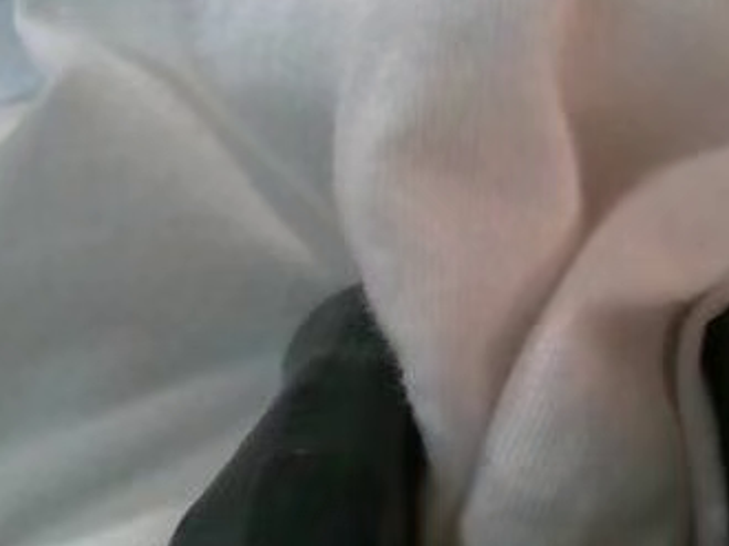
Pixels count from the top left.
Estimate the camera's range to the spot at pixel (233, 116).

0.10 metres

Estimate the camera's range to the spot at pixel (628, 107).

0.08 metres

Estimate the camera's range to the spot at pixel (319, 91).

0.09 metres

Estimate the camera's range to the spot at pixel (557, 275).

0.07 metres

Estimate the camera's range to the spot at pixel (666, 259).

0.08 metres

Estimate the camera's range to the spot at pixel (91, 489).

0.10 metres

